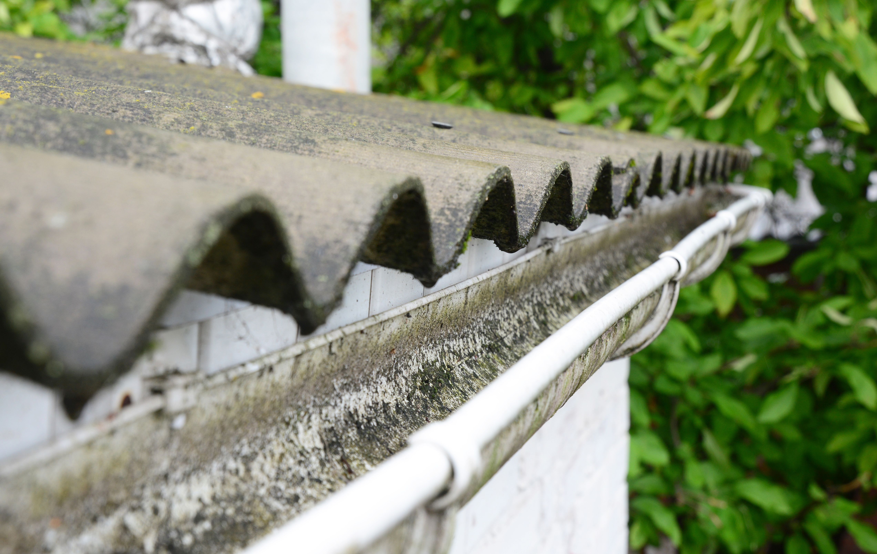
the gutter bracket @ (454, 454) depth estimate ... 38.2cm
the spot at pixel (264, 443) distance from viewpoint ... 42.8cm
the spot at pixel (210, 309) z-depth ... 40.6cm
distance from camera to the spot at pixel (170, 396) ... 37.7cm
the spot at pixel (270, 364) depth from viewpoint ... 42.9cm
